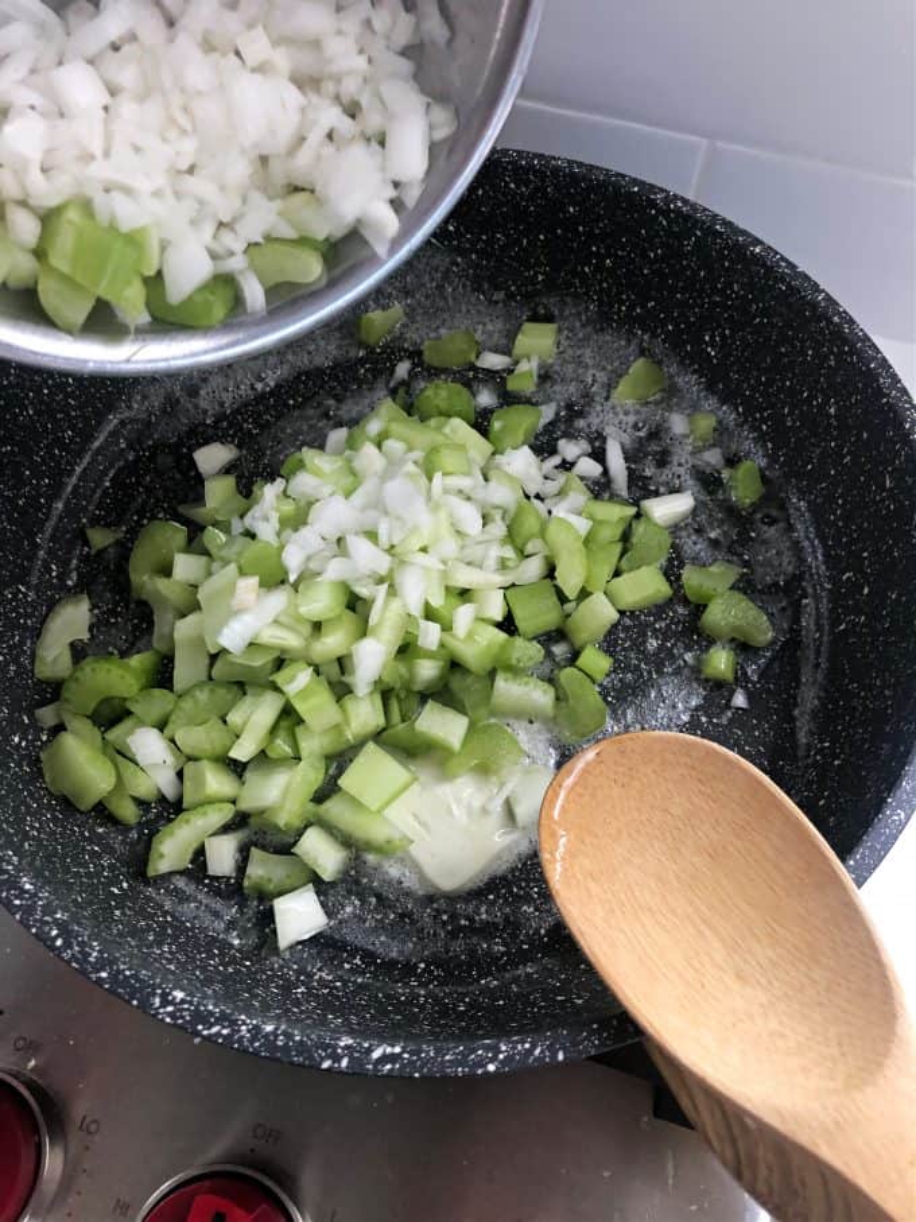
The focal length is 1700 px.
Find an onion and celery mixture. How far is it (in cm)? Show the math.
Position in the image: (375, 629)
Edges: (68, 796), (714, 430)
Apparent size = sqrt((714 - 68)^2 + (796 - 430)^2) = 742 px
True size ≈ 18.5 cm
Distance from the camera = focal length * true size / apparent size = 1700 * 18.5 / 742 = 42.4 cm
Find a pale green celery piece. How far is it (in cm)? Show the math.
Position in the image: (186, 837)
Edges: (147, 869), (229, 802)
Apparent size = sqrt((229 - 147)^2 + (869 - 802)^2) = 106 px
True size ≈ 2.5 cm
Distance from the camera = focal length * true size / apparent size = 1700 * 2.5 / 106 = 40.1 cm
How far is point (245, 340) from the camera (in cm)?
36.7
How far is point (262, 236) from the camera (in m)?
0.363
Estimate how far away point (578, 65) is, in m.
0.416
